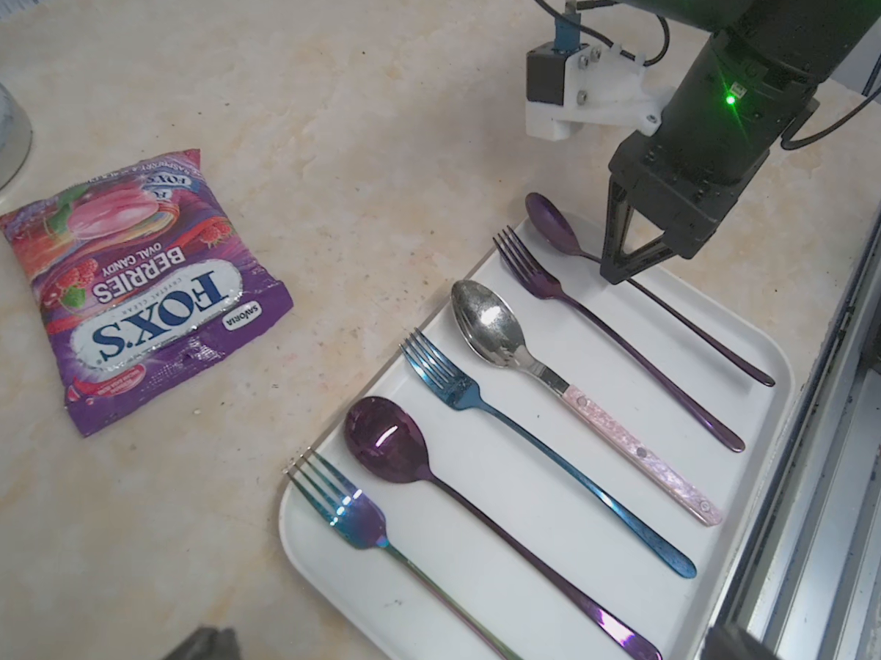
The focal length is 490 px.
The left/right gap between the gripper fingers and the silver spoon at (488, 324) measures 2.6 centimeters right.
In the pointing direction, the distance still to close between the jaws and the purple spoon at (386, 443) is 15.2 centimeters.
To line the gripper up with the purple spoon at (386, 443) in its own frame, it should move 3.3 centimeters left and 7.2 centimeters down.
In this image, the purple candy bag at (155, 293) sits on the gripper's left.
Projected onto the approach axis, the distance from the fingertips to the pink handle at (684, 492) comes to 16.2 centimeters.
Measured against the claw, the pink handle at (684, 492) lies right.
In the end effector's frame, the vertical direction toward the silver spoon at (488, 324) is down.
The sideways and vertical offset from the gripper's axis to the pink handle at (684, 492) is 13.9 centimeters right and 11.3 centimeters down.
